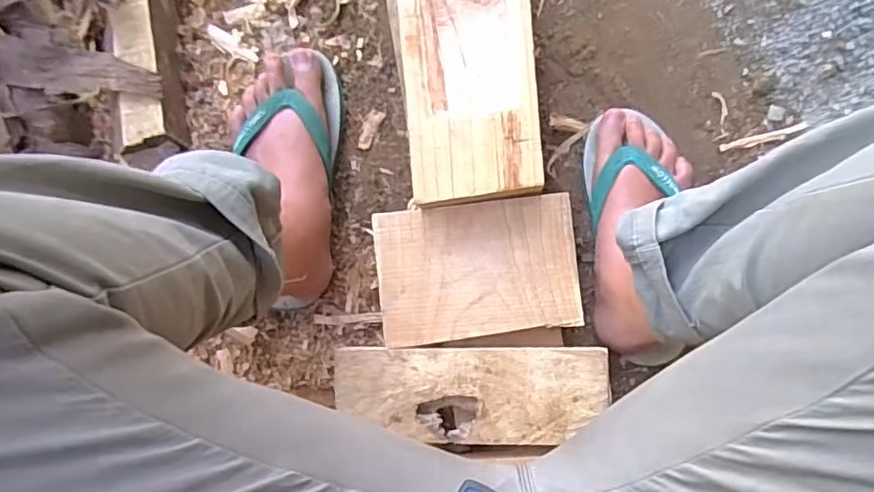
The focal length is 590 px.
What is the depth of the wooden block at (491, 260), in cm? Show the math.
Edge pixels: (377, 280), (577, 256)
Physical size ≈ 19.5 cm
Apparent size = √((577 - 377)² + (280 - 256)²) = 201 px
Distance from the camera = focal length · physical size / apparent size = 590 · 19.5 / 201 = 57.2 cm
